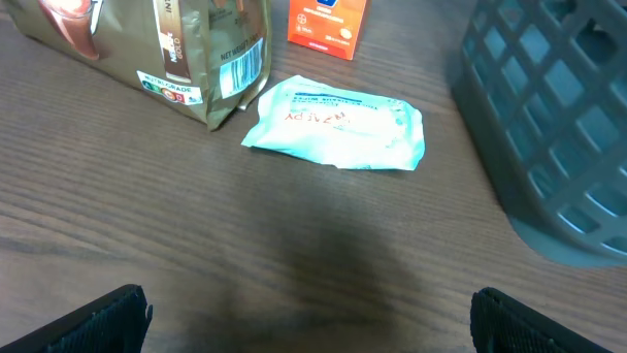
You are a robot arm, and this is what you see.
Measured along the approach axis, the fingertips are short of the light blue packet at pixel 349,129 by 15.7 centimeters.
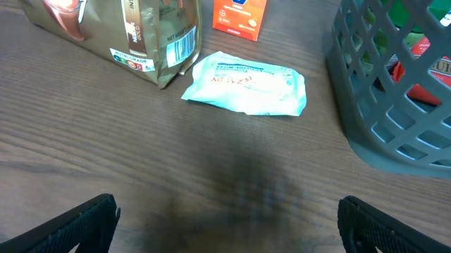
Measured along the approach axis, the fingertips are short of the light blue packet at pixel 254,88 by 15.8 centimeters.
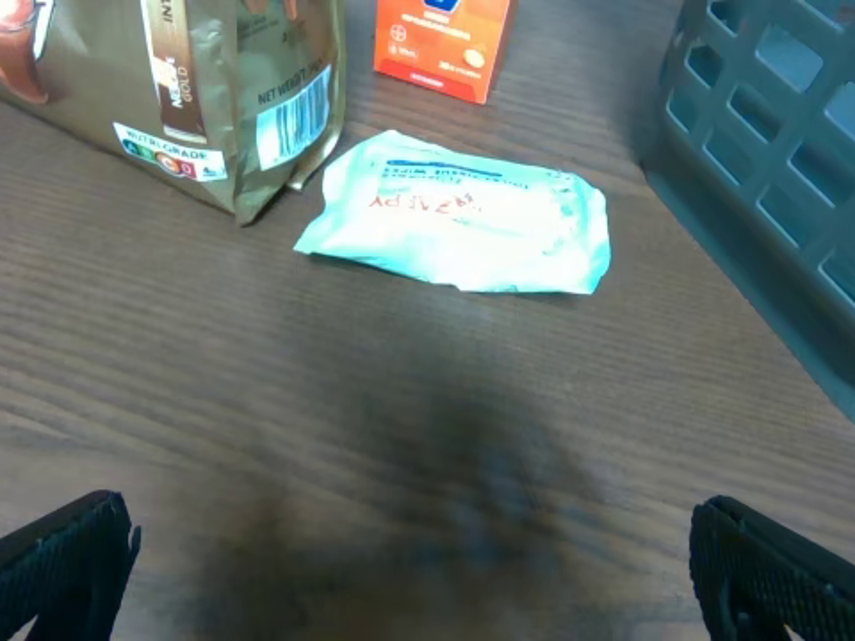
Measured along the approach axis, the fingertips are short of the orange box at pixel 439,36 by 26.6 centimeters.
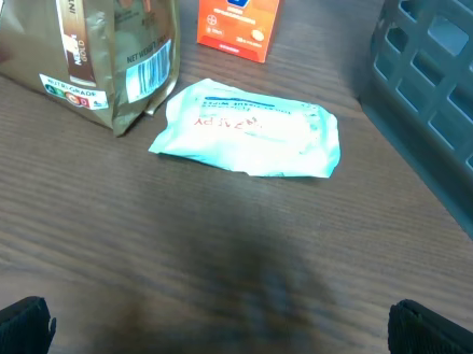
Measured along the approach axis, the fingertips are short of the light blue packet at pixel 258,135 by 15.7 centimeters.
